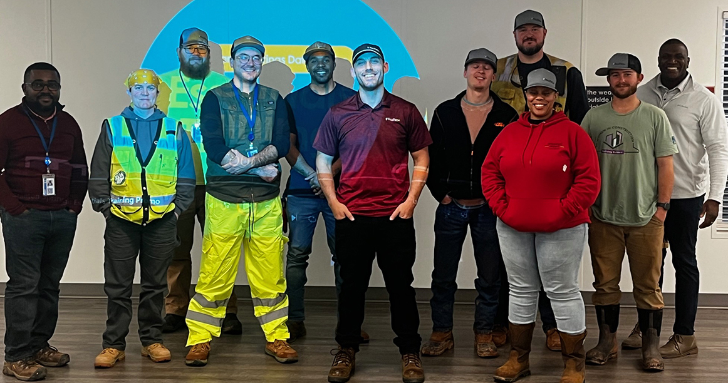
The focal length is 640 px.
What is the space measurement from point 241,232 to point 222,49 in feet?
6.29

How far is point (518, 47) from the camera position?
12.7 ft

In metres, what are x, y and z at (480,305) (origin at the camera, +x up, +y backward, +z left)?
(-0.67, -3.74, -0.68)

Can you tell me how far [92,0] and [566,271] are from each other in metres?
4.14

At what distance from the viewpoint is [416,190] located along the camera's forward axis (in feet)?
11.1

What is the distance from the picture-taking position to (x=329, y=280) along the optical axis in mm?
5090

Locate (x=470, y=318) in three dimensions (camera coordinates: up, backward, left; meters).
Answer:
(-0.93, -4.62, -0.77)

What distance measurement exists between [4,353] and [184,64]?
6.89ft

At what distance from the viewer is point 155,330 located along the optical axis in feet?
12.0

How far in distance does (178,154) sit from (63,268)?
35.3 inches

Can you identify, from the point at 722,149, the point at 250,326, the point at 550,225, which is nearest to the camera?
the point at 550,225

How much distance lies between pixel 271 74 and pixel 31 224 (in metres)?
2.19

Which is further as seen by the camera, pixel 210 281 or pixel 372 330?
pixel 372 330

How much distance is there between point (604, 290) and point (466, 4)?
2.52m

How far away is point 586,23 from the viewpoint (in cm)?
493

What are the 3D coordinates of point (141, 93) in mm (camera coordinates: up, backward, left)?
(536, -3473, 1214)

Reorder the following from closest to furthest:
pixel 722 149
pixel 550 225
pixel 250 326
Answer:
1. pixel 550 225
2. pixel 722 149
3. pixel 250 326

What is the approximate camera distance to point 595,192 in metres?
3.03

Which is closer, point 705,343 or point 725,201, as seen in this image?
point 705,343

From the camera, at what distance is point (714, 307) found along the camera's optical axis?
16.4ft

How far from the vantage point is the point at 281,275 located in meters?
3.64

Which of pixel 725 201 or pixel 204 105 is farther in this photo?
pixel 725 201

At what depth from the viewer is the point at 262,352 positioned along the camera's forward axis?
3783mm
